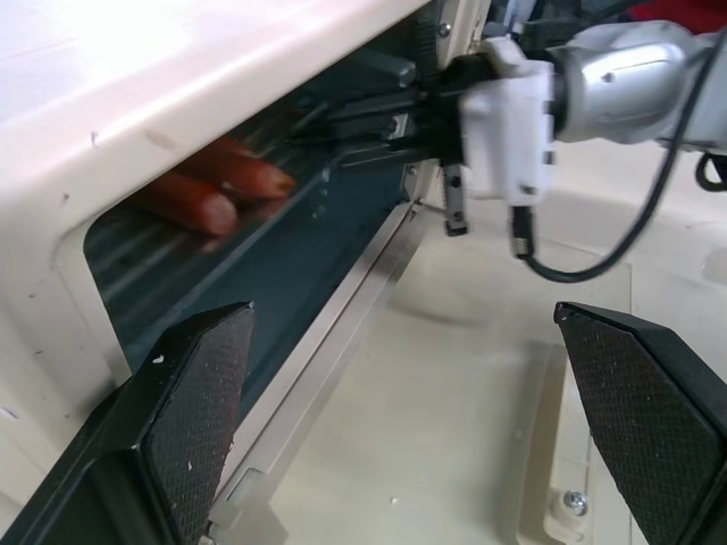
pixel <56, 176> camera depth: 0.06 m
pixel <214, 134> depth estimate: 0.08 m
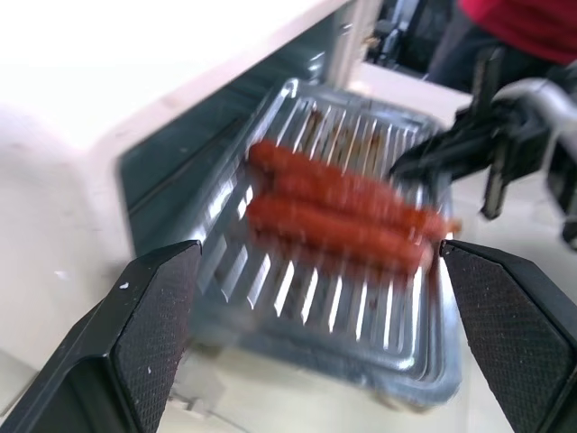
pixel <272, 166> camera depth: 0.21 m
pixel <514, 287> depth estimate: 0.07 m
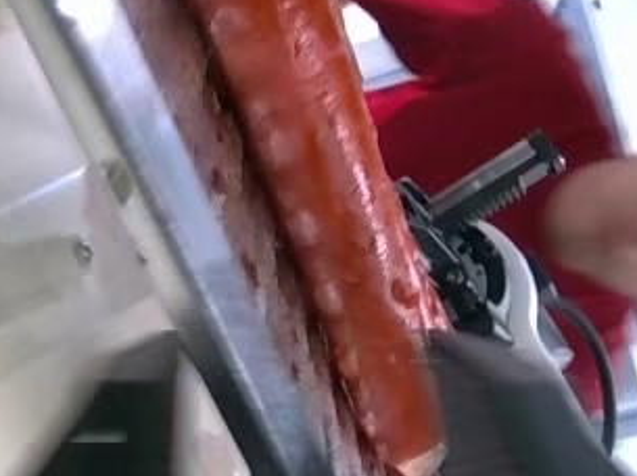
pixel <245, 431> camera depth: 0.07 m
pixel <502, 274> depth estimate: 0.27 m
